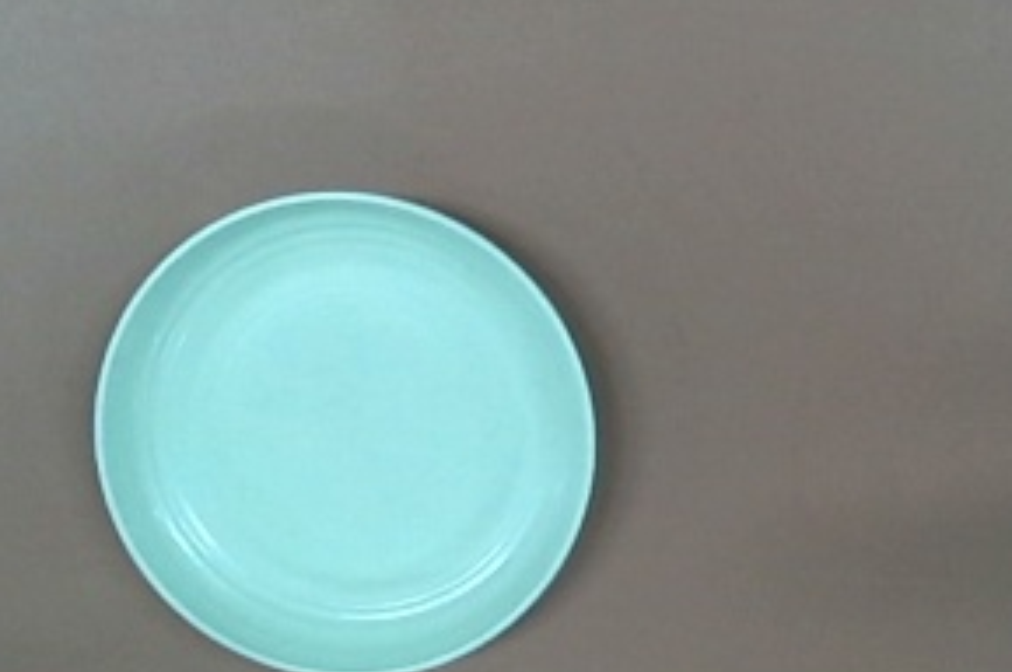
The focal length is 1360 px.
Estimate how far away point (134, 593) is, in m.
0.576
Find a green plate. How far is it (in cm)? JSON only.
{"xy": [348, 435], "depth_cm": 55.7}
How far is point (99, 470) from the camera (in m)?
0.538
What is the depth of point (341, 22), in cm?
53.5
